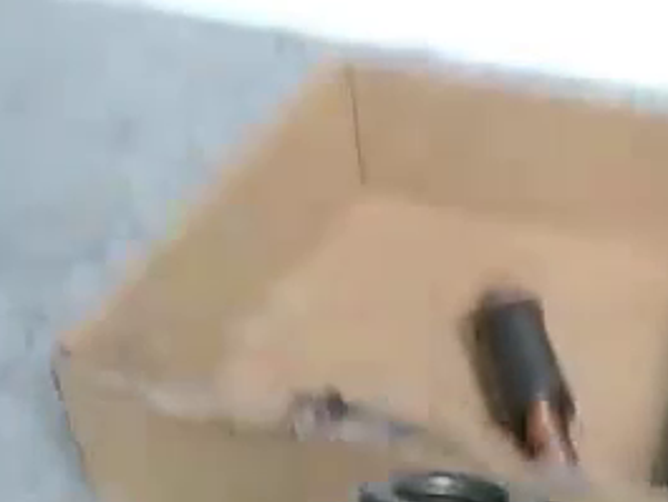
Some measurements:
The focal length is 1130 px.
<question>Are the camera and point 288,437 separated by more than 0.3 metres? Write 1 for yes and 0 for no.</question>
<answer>0</answer>
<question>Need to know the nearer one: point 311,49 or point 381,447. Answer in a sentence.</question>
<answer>Comparing how far point 311,49 and point 381,447 are from the camera, the nearer is point 381,447.</answer>
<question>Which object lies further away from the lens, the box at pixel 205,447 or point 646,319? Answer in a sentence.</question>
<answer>Between the box at pixel 205,447 and point 646,319, the one lying at greater depth is point 646,319.</answer>
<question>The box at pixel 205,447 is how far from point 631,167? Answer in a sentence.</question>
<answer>The Euclidean distance from point 631,167 to the box at pixel 205,447 measures 0.162 metres.</answer>
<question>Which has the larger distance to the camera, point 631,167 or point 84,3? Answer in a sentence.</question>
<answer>Of point 631,167 and point 84,3, the one farther from the camera is point 84,3.</answer>
